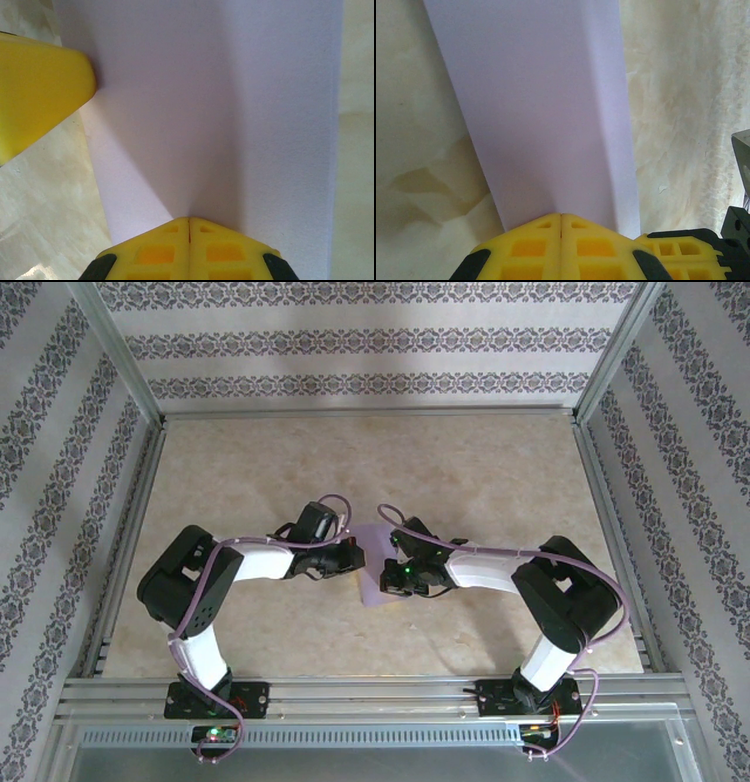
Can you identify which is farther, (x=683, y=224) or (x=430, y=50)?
(x=683, y=224)

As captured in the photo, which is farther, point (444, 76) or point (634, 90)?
point (634, 90)

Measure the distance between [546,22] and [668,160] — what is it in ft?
0.514

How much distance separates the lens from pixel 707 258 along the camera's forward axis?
0.393 ft

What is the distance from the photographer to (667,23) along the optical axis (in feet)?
0.517

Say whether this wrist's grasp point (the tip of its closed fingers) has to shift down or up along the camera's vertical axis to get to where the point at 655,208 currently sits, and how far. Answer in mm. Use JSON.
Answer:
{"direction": "down", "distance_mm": 20}

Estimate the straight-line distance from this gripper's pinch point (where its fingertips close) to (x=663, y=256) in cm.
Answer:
7.3

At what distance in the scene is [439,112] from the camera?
0.224 ft

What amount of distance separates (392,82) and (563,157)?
6.3 centimetres

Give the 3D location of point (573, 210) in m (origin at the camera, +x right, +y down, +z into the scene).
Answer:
(0.006, 0.032, 0.106)

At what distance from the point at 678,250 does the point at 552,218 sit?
90 millimetres

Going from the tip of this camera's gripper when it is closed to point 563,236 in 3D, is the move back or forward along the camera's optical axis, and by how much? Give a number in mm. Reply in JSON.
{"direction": "back", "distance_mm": 21}

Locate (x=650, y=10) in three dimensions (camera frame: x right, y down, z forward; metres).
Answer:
(0.056, -0.081, 0.140)

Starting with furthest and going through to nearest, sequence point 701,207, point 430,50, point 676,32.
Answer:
1. point 701,207
2. point 676,32
3. point 430,50

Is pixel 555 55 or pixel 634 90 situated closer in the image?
pixel 555 55

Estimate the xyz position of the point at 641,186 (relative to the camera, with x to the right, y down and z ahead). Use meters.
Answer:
(0.059, 0.032, 0.164)

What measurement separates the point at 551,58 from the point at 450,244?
7.4 centimetres

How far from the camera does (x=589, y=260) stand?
60 mm

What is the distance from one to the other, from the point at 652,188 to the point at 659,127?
0.047 m

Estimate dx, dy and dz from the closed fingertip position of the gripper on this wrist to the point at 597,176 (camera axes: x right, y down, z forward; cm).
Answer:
(1.9, -1.7, 2.1)

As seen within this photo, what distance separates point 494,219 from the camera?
0.281ft

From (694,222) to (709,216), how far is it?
0.218 feet

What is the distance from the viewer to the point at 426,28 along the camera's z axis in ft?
0.206

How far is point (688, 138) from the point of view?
0.215 meters

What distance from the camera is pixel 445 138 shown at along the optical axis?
0.230 feet

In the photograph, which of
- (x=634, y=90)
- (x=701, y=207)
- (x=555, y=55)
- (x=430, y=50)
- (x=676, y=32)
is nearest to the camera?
(x=430, y=50)

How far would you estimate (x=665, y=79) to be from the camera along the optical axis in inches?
6.57
